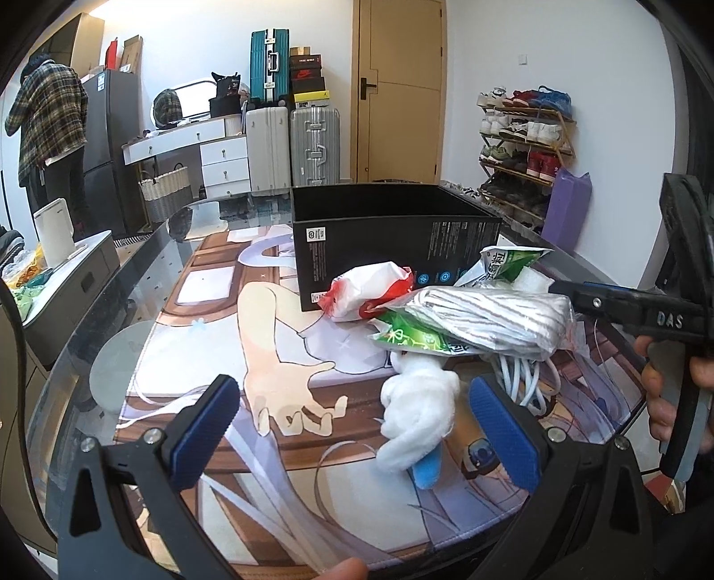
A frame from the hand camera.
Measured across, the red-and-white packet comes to 3 cm.
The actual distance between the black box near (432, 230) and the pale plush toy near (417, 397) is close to 14 cm.
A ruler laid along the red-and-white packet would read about 6 cm.
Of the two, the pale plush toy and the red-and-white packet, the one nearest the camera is the pale plush toy.
